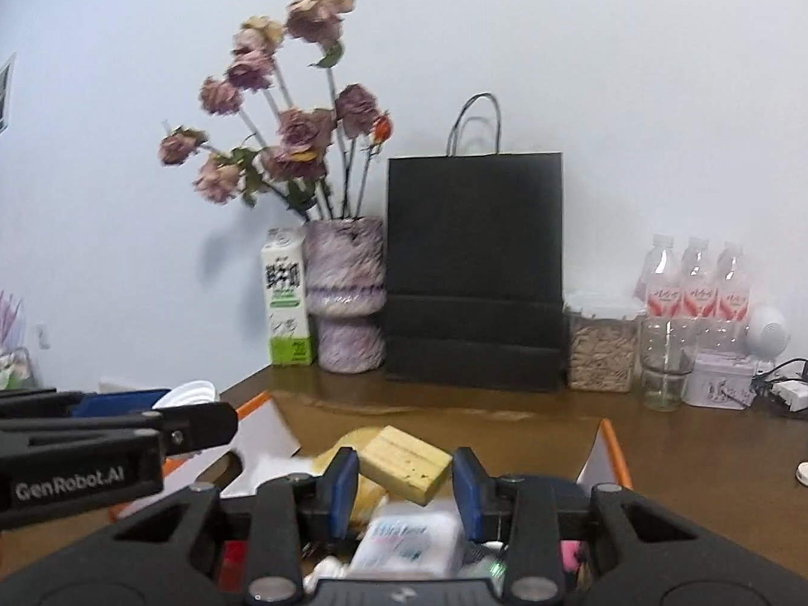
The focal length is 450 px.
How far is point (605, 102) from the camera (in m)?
0.56
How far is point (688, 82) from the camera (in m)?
0.50
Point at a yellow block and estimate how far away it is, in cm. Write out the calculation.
Pixel: (396, 459)
Opposite edges: (389, 491), (416, 437)
Size in the image = sqrt((416 - 389)^2 + (491 - 437)^2) = 60 px
Actual size ≈ 2.1 cm
Distance from the camera = focal length * actual size / size in the image = 450 * 2.1 / 60 = 15.8 cm
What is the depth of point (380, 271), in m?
0.67
